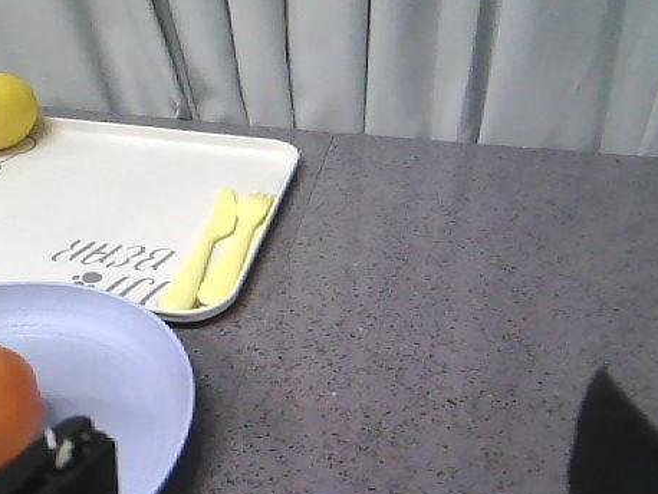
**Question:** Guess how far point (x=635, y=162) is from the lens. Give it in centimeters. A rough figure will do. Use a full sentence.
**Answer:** The z-distance from the camera to point (x=635, y=162) is 67 cm.

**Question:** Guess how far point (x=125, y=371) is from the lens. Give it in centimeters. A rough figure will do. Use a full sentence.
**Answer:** The z-distance from the camera to point (x=125, y=371) is 41 cm.

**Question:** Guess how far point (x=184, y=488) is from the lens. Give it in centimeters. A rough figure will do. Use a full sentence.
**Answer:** The z-distance from the camera to point (x=184, y=488) is 35 cm.

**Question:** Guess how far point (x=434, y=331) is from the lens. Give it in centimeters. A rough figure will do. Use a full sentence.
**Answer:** The z-distance from the camera to point (x=434, y=331) is 46 cm.

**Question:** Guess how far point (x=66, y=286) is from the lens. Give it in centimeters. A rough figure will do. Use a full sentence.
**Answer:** The z-distance from the camera to point (x=66, y=286) is 44 cm.

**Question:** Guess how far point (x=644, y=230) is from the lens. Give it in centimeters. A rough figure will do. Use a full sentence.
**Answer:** The z-distance from the camera to point (x=644, y=230) is 57 cm.

